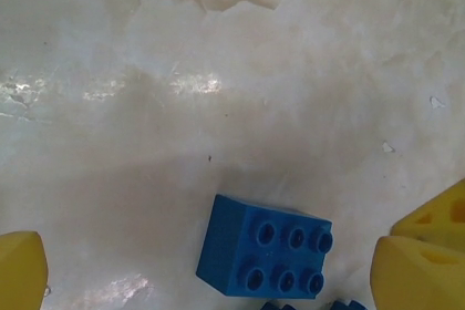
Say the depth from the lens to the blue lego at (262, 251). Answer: ~0.158 metres
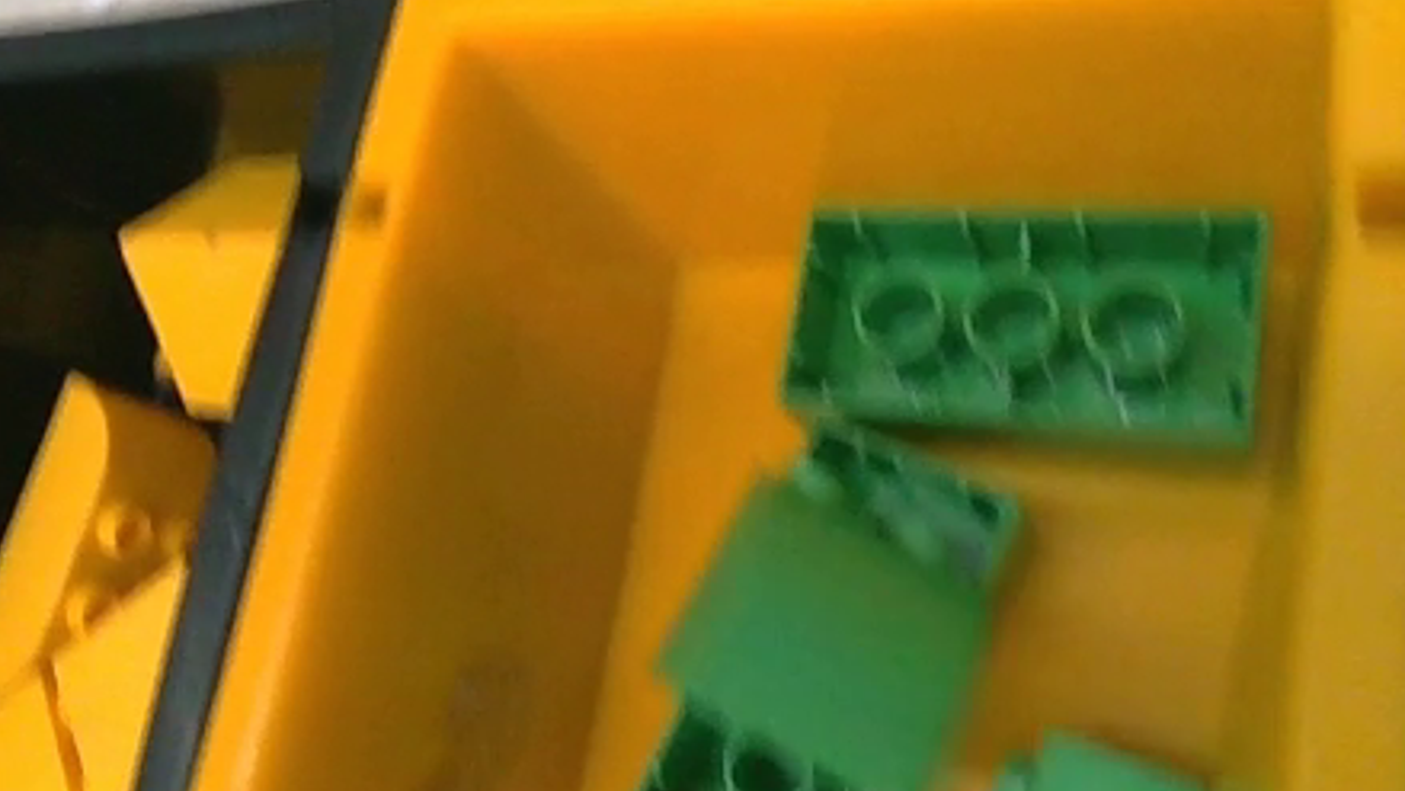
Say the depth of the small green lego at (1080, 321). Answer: ~0.173 metres
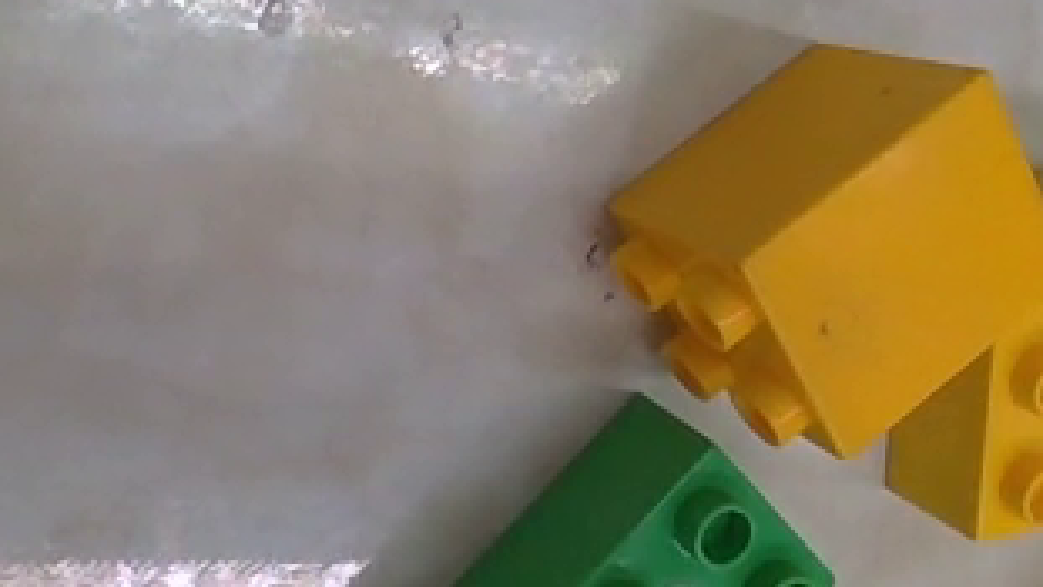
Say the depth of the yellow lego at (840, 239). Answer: ~0.150 metres
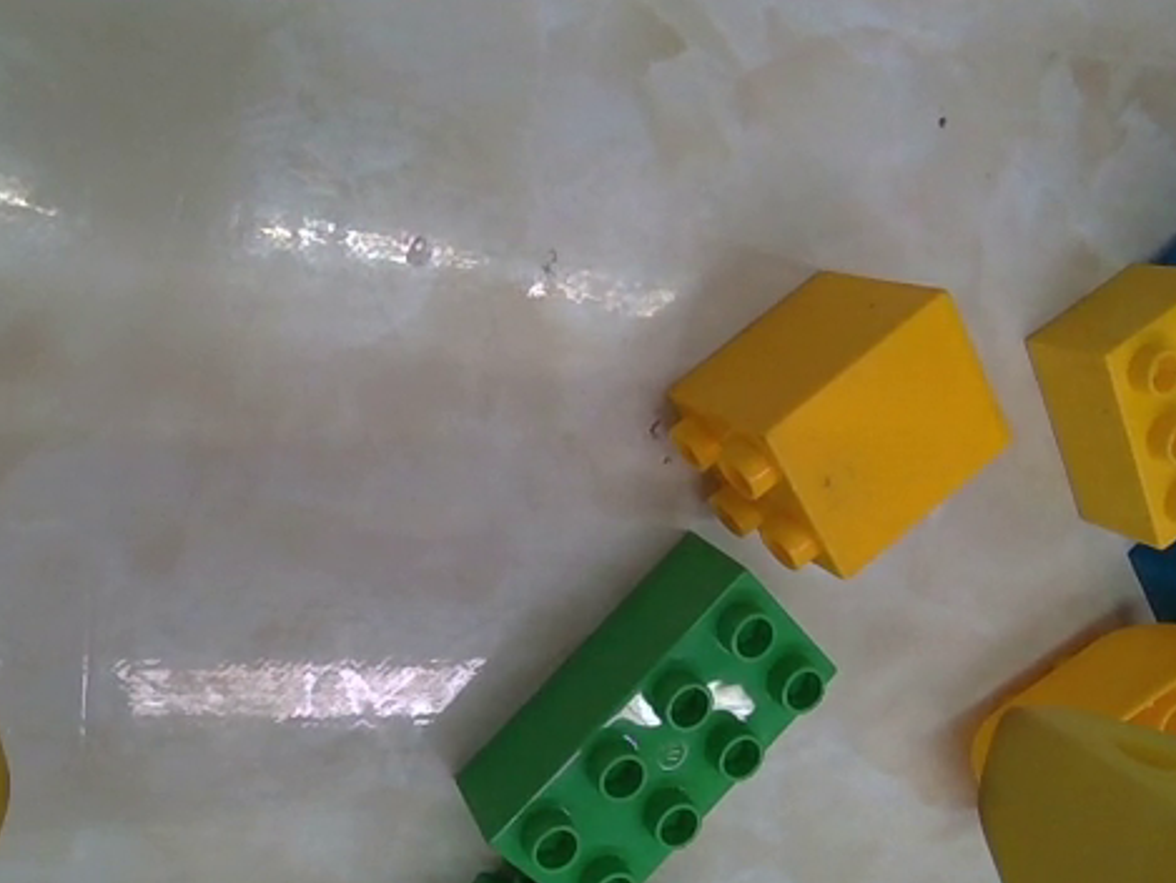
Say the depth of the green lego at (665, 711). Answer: ~0.163 metres
